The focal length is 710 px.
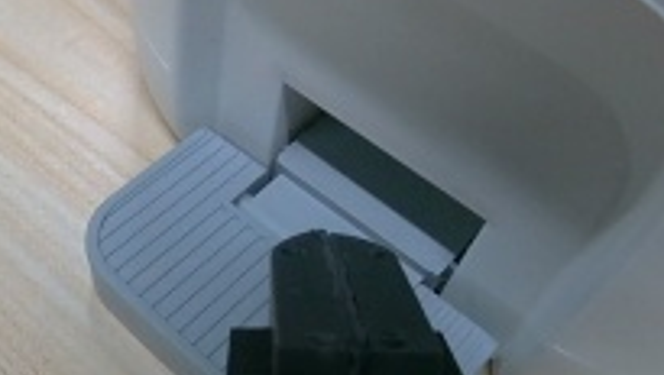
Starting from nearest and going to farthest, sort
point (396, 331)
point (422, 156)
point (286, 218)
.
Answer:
point (396, 331), point (422, 156), point (286, 218)

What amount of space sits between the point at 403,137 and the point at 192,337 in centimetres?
4.6

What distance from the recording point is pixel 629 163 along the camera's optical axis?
0.086m

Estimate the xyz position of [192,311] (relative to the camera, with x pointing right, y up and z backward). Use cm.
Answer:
(-2.3, -2.1, -11.3)

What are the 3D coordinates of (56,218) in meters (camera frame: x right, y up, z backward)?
(-0.054, -0.006, -0.133)

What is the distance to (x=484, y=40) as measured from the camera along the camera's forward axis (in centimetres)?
8.8

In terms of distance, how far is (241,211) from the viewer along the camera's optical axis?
12.8cm

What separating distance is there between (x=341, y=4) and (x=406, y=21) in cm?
1.0

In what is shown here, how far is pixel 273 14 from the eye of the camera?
4.34 inches

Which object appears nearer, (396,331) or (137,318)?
(396,331)

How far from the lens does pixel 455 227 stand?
0.130 m

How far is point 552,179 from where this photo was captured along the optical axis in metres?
0.095

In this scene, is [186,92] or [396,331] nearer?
[396,331]

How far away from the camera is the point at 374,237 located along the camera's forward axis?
5.16 inches

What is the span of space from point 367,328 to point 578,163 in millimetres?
34

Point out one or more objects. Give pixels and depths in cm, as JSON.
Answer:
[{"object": "white pedal bin", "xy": [552, 105], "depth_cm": 8.8}, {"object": "ribbed grey pedal", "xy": [186, 257], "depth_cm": 12.0}]

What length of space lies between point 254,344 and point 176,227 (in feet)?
0.141

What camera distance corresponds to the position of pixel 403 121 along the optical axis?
10.6 cm
